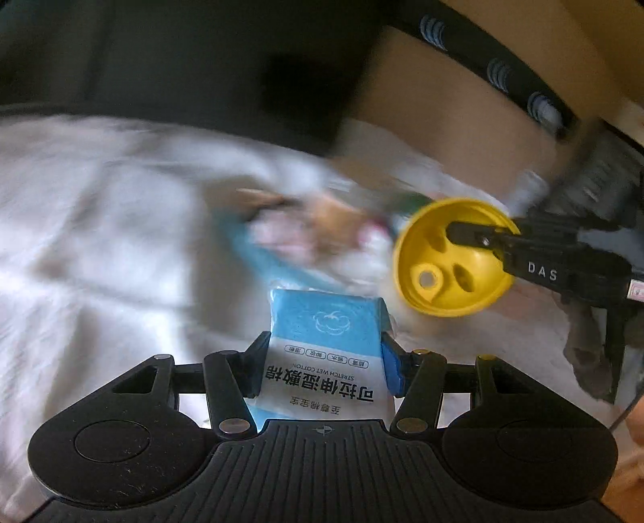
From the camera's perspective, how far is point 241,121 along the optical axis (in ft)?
1.066

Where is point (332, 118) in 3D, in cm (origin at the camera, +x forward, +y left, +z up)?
(33.7, -1.1, 18.1)

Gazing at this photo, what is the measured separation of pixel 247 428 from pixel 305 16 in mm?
373

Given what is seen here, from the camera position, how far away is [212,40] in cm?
25.5

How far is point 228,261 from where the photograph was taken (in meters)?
0.293

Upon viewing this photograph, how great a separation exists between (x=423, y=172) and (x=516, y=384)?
0.500m

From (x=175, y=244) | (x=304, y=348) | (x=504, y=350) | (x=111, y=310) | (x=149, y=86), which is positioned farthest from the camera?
(x=504, y=350)

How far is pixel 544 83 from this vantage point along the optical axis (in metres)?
0.388

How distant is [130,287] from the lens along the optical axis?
22.1 centimetres

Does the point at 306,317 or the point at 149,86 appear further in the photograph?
the point at 149,86

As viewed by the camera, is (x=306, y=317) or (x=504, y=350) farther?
(x=504, y=350)

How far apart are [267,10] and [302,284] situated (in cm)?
31.2

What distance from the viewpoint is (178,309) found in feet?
0.731

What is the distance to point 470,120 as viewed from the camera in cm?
47.7

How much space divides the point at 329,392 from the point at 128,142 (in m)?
0.387

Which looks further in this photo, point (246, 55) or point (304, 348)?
point (246, 55)

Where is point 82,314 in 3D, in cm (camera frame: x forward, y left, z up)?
(18.9, 19.8, -3.8)

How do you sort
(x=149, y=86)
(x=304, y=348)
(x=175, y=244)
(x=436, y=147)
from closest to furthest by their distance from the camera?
(x=304, y=348) → (x=175, y=244) → (x=149, y=86) → (x=436, y=147)

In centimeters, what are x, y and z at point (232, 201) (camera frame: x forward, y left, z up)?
(32.8, 10.4, 7.5)

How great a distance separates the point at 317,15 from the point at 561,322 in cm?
64.2

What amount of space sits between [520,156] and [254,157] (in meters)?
0.556

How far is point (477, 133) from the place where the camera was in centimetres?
49.7

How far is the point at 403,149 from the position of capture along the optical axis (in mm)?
479
